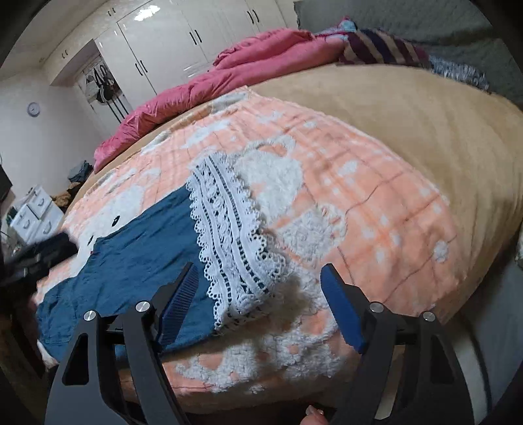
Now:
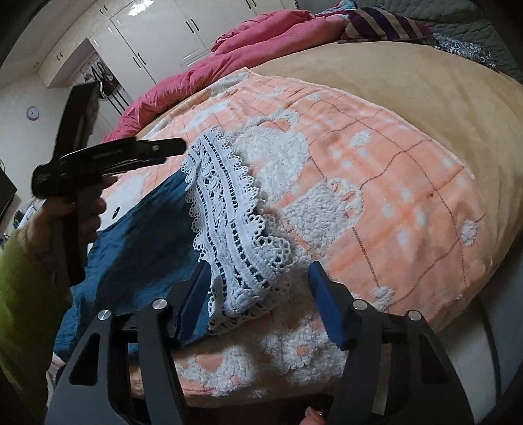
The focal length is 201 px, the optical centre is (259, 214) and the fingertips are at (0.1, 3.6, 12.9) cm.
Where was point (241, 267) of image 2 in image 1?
[246, 277]
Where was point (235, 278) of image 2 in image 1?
[240, 285]
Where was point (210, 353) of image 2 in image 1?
[212, 353]
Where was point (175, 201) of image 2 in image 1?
[179, 216]
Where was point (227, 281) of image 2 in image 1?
[232, 289]
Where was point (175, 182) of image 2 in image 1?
[179, 198]
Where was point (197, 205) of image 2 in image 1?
[202, 222]
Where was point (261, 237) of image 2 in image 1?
[264, 253]
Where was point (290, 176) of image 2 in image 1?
[286, 200]
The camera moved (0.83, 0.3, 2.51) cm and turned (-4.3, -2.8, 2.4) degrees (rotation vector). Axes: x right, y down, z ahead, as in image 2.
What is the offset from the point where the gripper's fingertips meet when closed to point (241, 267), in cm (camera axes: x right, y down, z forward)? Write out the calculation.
In image 1: (246, 277)
Lens distortion: small
Without the rotation = (246, 277) rotated by (4.3, 2.8, -2.4) degrees = (258, 261)
Disparity in x = 258 - 241 = 17 px
Pixels from centre = 258 - 259 = -1 px
Depth = (focal length * move right - pixels from centre * move ahead) / disparity = (201 * 0.83 - (-1) * 2.51) / 17 = (166.83 - (-2.51)) / 17 = 169.34 / 17 = 10.0 cm
Right of the camera = (x - centre x) * depth / focal length = (241 - 259) * 10.0 / 201 = -0.9 cm
Down from the camera = (y - centre y) * depth / focal length = (267 - 214) * 10.0 / 201 = 2.6 cm
Offset = (right, down, depth) - fingertips = (-0.9, 2.6, 10.0) - (0.1, 3.6, 12.9) = (-1.0, -1.0, -2.9) cm
Is that point where the fingertips would close? maybe
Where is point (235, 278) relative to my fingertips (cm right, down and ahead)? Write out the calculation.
In image 1: (240, 285)
Lens distortion: small
Without the rotation = (240, 285) rotated by (4.3, 2.8, -2.4) degrees = (253, 269)
Disparity in x = 253 - 235 = 18 px
Pixels from centre = 253 - 259 = -6 px
Depth = (focal length * move right - pixels from centre * move ahead) / disparity = (201 * 0.83 - (-6) * 2.51) / 18 = (166.83 - (-15.06)) / 18 = 181.89 / 18 = 10.1 cm
Right of the camera = (x - centre x) * depth / focal length = (235 - 259) * 10.1 / 201 = -1.2 cm
Down from the camera = (y - centre y) * depth / focal length = (278 - 214) * 10.1 / 201 = 3.2 cm
Offset = (right, down, depth) - fingertips = (-1.2, 3.2, 10.1) - (0.1, 3.6, 12.9) = (-1.3, -0.4, -2.8) cm
Is that point where the fingertips would close? maybe
